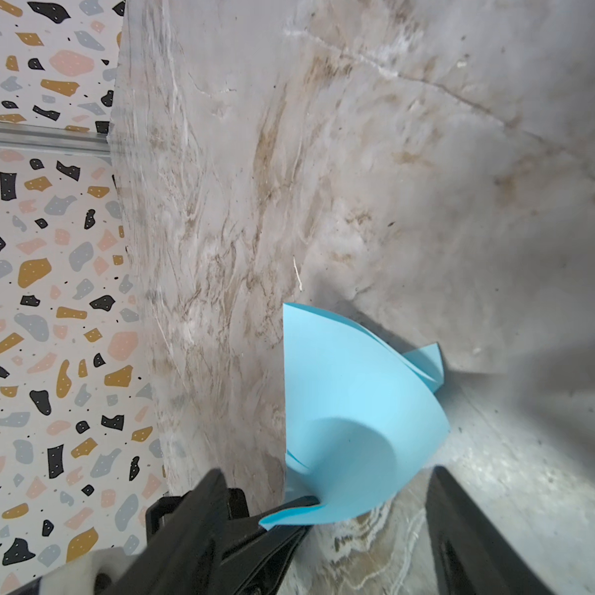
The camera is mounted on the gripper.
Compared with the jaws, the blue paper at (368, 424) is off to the right.
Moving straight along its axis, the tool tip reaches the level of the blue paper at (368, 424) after 2 inches.
